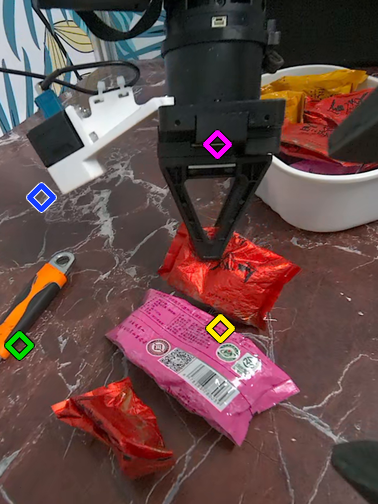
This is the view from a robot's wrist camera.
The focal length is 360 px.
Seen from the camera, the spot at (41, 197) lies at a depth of 18.0 inches.
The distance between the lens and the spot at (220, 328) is 9.7 inches.
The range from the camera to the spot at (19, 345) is 11.1 inches.
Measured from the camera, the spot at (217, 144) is 9.0 inches away.
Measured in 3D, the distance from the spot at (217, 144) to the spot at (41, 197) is 11.7 inches.
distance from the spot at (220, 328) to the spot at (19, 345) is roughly 6.2 inches
